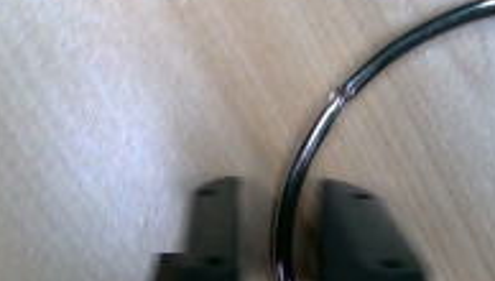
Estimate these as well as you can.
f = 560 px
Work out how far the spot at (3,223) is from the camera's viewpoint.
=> 11.1 cm
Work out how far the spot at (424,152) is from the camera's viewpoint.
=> 10.7 cm
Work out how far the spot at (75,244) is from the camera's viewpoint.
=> 11.2 cm
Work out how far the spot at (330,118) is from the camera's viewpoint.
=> 10.6 cm
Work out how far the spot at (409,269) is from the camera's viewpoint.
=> 7.0 cm
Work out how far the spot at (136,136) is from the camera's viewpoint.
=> 10.8 cm
